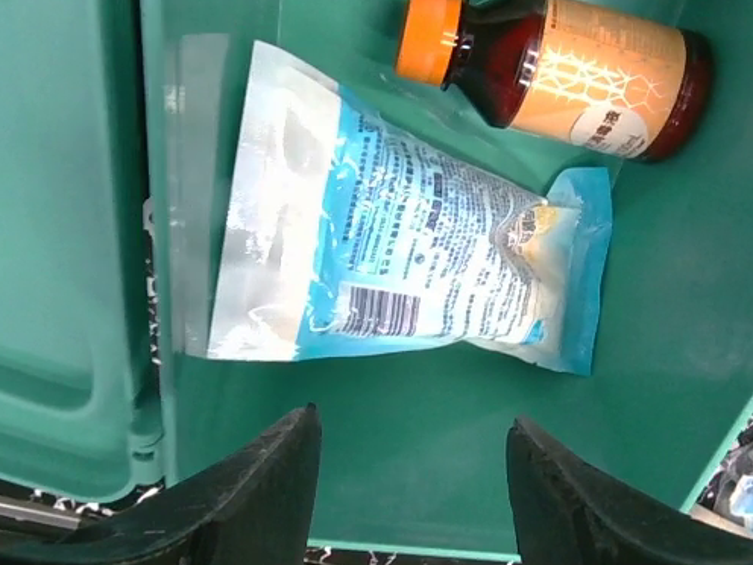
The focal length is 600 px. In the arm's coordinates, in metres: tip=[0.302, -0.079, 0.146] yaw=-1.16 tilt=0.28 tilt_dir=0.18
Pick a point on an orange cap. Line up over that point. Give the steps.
Orange cap: at (430, 34)
Spot straight below the gripper: (400, 300)
Gap right in the picture ≈ 0.011 m
Gap up in the picture ≈ 0.077 m
Picture right, in the arm's axes = (cos(yaw), sin(yaw)) = (cos(-1.16), sin(-1.16)) = (0.399, -0.917)
Picture up, in the arm's axes = (-sin(yaw), cos(yaw)) = (0.917, 0.399)
Move = gap right * picture right + gap up * picture up = 0.011 * (0.399, -0.917) + 0.077 * (0.917, 0.399) = (0.075, 0.021) m
Goal = tip + move = (0.302, -0.079) + (0.075, 0.021) = (0.377, -0.058) m
Distance to move = sqrt(0.075^2 + 0.021^2) = 0.078 m
Lined up already (within 0.02 m)? 0.078 >= 0.02, so no
